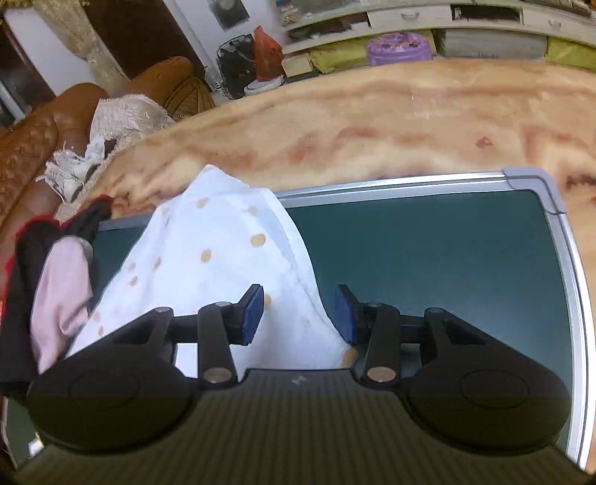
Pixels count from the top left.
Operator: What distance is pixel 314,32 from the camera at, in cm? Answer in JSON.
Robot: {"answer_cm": 131.4}
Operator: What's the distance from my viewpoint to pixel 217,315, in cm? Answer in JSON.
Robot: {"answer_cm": 7.8}
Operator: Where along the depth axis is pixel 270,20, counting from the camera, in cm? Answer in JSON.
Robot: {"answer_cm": 140.1}
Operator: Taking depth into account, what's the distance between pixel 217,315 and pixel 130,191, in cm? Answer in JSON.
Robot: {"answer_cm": 44.8}
